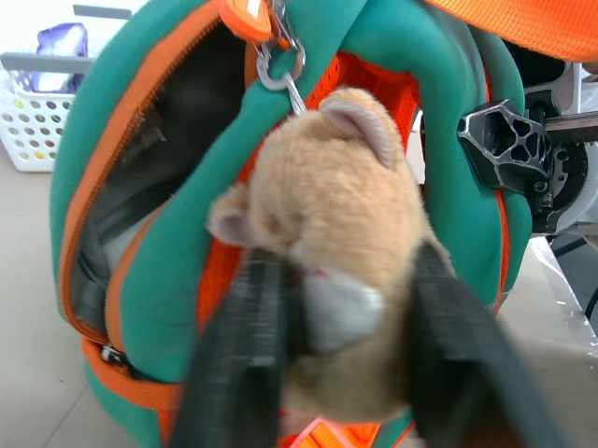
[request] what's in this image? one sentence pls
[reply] A tan plush animal hangs by a clip from a green and orange bag, with dark blurry gripper fingers reaching in from the bottom.
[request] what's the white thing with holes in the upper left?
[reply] a white plastic basket
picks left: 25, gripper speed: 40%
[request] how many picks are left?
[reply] There are 25 picks left.
[request] How far does the camera sit from the tan plush toy at pixel <331, 252>? Round it.
[reply] Its depth is about 7 cm.
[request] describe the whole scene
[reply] A green bag with orange trim fills most of the view, with a dark open zipped pocket on its left side and a tan plush animal clipped to the front. Two dark, out-of-focus gripper fingers come up from the bottom around the plush. Behind the bag there's a pale floor, a white basket at upper left and some black and metal hardware at right.
